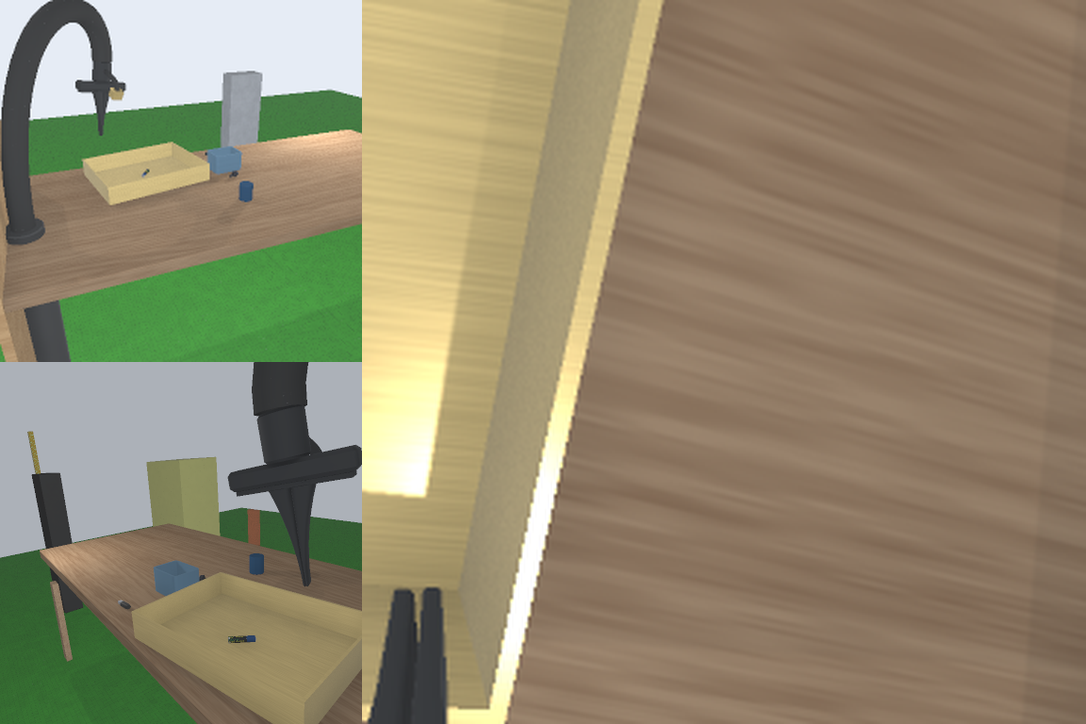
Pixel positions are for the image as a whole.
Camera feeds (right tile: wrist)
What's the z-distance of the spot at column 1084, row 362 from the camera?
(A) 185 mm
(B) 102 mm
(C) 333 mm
C
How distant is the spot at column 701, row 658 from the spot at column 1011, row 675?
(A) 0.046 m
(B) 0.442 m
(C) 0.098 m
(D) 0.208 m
C
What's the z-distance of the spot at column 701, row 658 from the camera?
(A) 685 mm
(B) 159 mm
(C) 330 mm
C
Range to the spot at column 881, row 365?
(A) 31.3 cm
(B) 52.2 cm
A
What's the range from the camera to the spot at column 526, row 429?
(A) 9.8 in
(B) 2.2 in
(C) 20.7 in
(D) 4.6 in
A
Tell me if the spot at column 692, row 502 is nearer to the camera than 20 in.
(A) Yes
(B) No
A
